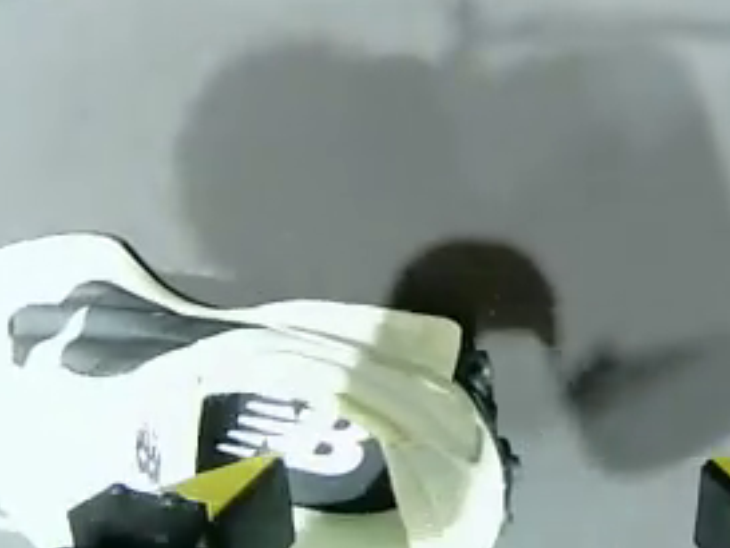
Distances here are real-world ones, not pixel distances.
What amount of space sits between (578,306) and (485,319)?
4.0cm

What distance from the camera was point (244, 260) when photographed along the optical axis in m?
0.235

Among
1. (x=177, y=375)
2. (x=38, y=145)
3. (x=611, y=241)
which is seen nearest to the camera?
(x=177, y=375)

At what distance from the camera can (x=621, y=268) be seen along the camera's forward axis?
21.9 cm

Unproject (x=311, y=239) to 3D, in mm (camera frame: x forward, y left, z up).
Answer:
(231, 22, 14)

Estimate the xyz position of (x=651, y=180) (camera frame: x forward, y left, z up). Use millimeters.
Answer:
(214, -119, 40)

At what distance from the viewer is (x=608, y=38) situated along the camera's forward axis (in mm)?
211

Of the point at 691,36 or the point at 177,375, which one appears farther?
the point at 691,36

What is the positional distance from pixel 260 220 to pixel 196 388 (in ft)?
0.318

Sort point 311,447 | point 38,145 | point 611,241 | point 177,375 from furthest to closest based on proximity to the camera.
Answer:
point 38,145, point 611,241, point 311,447, point 177,375

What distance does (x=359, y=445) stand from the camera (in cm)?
19.3

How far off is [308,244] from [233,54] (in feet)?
0.289

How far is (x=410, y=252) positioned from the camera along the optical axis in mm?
227

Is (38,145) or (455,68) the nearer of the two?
(455,68)

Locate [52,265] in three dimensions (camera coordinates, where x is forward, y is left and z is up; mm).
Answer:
(245, 154, 3)

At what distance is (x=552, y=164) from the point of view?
21.8 cm

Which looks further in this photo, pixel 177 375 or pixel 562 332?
pixel 562 332

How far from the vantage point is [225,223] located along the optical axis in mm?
234

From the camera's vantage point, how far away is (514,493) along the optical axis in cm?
23.2

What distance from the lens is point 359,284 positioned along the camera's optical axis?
23.0 cm

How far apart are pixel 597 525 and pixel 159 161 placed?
25.6 cm

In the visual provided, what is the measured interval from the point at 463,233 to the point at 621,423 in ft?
0.358

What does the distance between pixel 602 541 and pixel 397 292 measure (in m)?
0.152
